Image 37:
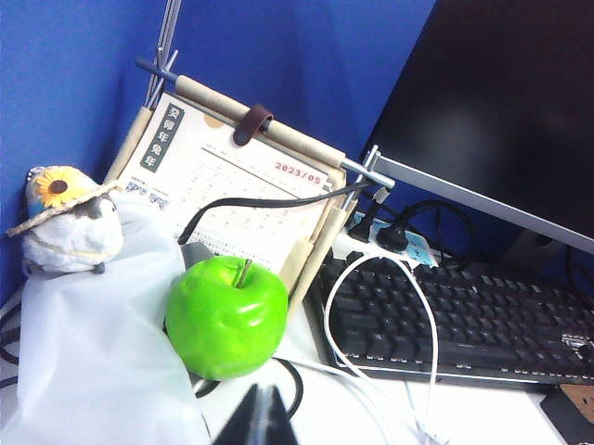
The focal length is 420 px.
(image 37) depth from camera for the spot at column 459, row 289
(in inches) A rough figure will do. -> 18 in
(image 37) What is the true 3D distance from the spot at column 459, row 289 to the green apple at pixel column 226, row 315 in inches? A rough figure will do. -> 12 in
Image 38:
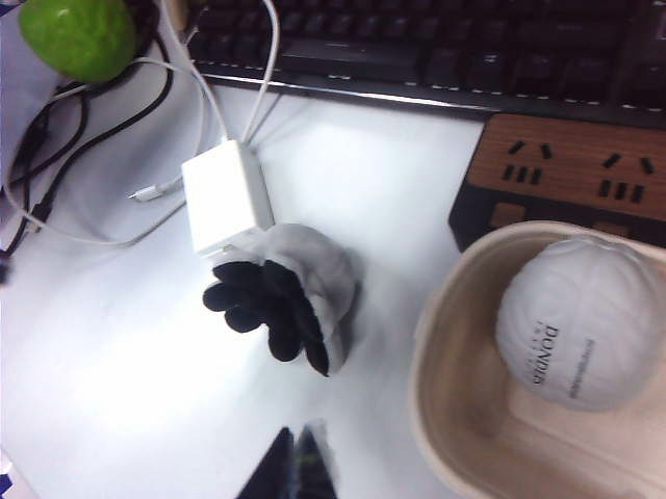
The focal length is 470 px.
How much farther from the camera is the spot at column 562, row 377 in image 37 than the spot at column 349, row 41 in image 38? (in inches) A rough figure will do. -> 5 in
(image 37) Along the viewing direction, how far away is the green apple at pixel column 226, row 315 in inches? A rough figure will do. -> 10 in
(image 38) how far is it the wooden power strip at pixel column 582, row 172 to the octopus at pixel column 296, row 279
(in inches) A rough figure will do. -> 6 in
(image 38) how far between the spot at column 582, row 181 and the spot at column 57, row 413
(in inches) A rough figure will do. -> 14 in
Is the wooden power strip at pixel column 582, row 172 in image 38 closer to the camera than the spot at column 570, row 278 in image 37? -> yes
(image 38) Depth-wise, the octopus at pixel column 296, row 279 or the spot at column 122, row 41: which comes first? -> the octopus at pixel column 296, row 279
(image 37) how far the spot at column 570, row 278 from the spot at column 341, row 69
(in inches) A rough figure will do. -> 16 in
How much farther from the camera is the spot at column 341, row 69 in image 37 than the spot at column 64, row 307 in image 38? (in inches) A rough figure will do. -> 7 in
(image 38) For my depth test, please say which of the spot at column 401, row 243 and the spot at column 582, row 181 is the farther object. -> the spot at column 401, row 243
